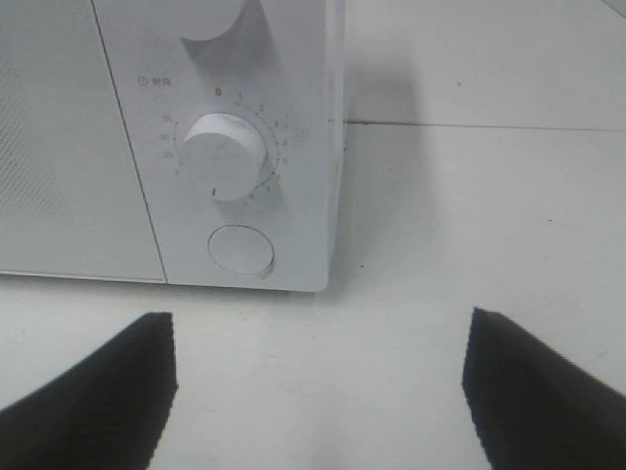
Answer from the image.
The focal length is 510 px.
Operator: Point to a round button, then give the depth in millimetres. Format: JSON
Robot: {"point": [241, 251], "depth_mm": 282}
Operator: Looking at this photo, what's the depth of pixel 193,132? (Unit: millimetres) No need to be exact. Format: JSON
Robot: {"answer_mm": 223}
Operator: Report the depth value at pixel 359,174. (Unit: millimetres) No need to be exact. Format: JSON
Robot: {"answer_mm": 437}
